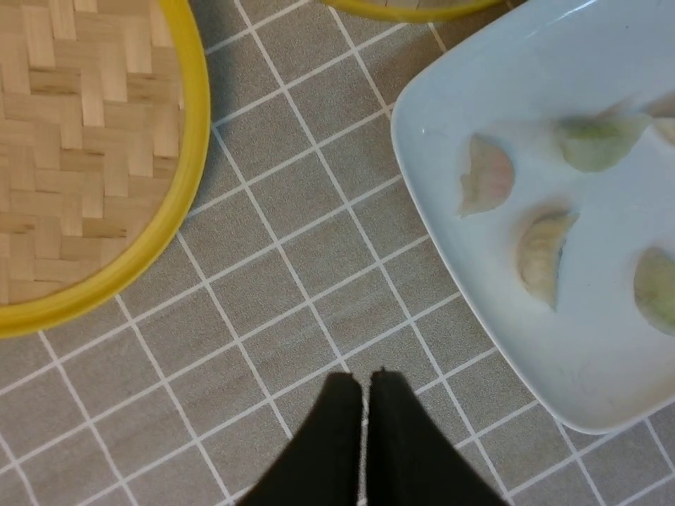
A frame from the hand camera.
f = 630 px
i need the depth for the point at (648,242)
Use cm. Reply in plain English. The point at (648,242) appears at a camera distance of 37 cm.
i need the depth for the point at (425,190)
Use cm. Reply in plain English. The point at (425,190) appears at a camera distance of 36 cm.
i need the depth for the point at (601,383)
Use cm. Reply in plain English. The point at (601,383) appears at a camera distance of 36 cm.
